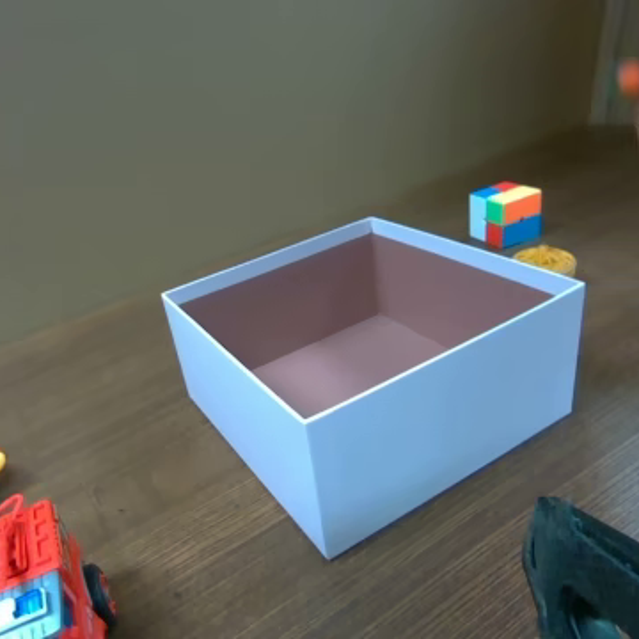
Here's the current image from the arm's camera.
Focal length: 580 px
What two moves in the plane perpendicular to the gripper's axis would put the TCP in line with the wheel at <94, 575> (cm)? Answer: Go 7.5 cm to the left and 16.1 cm down.
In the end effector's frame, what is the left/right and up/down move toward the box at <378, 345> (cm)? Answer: Aligning the claw with the box at <378, 345> in the gripper's own frame takes 10.2 cm to the right and 15.0 cm down.
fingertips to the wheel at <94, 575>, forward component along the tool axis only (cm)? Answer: Looks like 12.4 cm.
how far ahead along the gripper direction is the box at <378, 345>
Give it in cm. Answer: The box at <378, 345>: 33.9 cm.
